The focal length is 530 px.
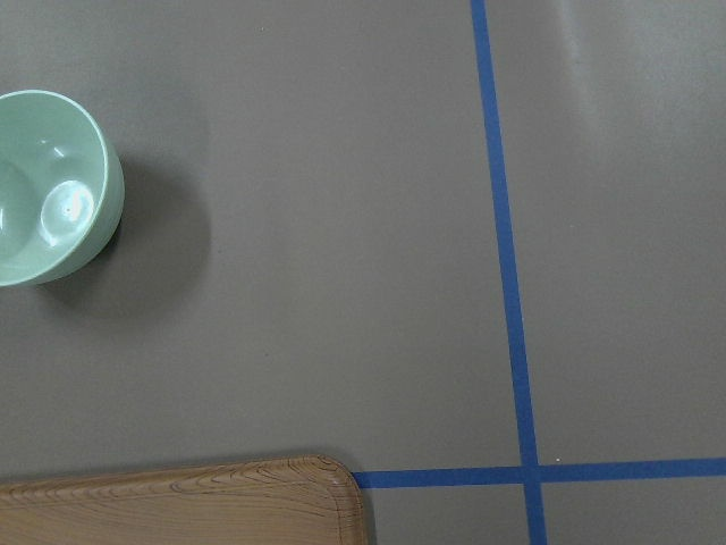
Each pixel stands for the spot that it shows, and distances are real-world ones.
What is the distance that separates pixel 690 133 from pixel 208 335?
348mm

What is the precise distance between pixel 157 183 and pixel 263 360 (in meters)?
0.155

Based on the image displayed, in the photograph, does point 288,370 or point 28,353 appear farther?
point 28,353

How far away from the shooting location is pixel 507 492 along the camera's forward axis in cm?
31.9

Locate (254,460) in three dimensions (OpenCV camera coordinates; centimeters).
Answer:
(-7.1, 12.0, 34.2)

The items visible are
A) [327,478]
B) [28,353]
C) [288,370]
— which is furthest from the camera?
[28,353]

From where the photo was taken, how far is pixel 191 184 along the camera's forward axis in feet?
1.266

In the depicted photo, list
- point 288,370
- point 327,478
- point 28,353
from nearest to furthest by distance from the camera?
point 327,478 → point 288,370 → point 28,353

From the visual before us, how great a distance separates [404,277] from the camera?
0.352 m

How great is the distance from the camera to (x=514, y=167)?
1.169 feet

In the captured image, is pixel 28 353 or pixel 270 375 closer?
pixel 270 375

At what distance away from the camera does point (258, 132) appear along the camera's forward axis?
387 millimetres

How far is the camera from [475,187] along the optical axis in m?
0.357

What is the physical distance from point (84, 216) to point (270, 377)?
18.4 centimetres

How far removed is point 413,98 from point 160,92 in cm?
19.4

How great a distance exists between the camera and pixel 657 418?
31.6 cm

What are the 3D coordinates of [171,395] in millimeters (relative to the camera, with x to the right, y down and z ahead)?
(-130, 81, 358)

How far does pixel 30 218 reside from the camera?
390mm

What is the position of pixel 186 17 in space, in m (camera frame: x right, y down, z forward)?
(-0.139, -0.203, 0.414)

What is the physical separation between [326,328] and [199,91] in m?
0.207

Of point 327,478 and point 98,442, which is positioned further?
point 98,442

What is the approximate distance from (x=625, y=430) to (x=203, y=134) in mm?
348

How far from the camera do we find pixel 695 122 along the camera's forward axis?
1.133ft
